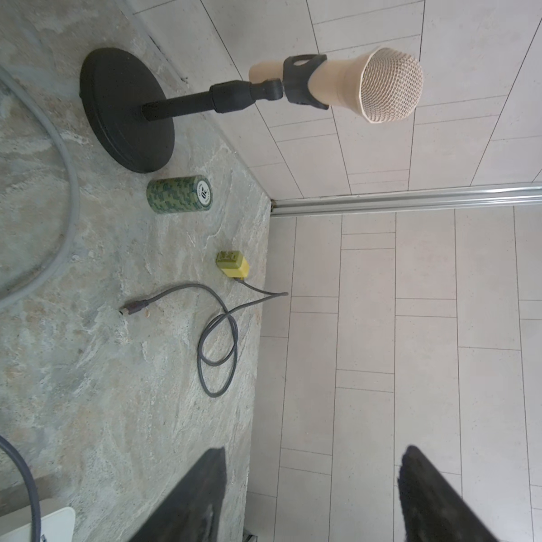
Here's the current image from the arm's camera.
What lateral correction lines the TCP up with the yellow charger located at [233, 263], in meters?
0.129 meters left

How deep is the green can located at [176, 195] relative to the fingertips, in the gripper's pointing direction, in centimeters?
29.3 centimeters

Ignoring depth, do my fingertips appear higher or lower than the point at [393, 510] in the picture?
higher

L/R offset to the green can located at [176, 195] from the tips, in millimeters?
157 millimeters left

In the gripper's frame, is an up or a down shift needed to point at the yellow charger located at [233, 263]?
down

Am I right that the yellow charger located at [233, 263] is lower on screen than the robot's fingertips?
no

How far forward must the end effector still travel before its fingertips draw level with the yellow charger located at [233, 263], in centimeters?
39.2 centimeters

